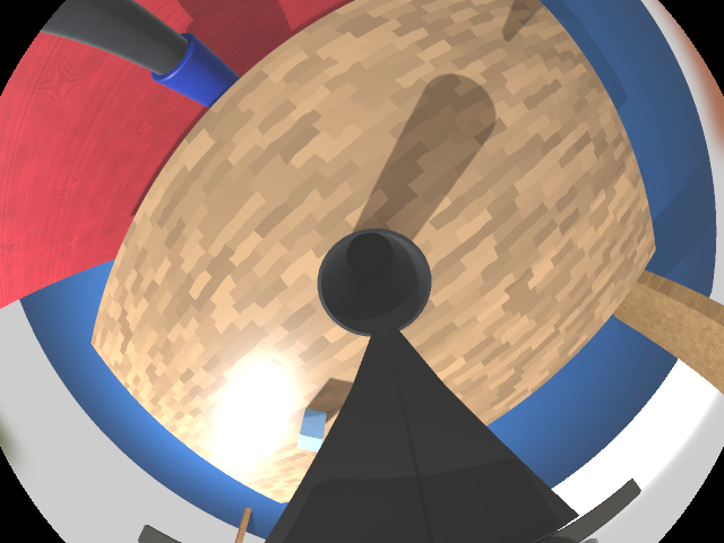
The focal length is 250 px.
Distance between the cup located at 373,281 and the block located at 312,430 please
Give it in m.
Approx. 0.249m
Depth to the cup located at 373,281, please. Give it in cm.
Approx. 29.0cm
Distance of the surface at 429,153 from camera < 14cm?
Nope
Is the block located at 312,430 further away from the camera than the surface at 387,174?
Yep
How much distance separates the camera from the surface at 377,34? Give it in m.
Approx. 0.215m
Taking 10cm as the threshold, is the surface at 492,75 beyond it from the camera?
Yep
